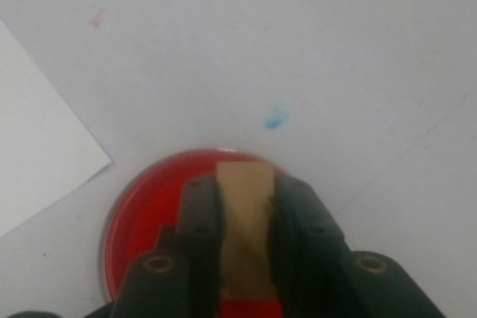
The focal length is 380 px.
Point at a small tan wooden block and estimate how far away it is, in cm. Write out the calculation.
Position in the image: (245, 177)
Opposite edges: (245, 162), (247, 299)
Span in pixels = √((247 − 245)² + (299 − 162)²) = 137 px
True span ≈ 3.6 cm
Distance = focal length × true span / span in pixels = 380 × 3.6 / 137 = 10.0 cm
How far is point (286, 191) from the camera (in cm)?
9.5
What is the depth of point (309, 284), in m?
0.078
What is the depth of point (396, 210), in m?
0.152
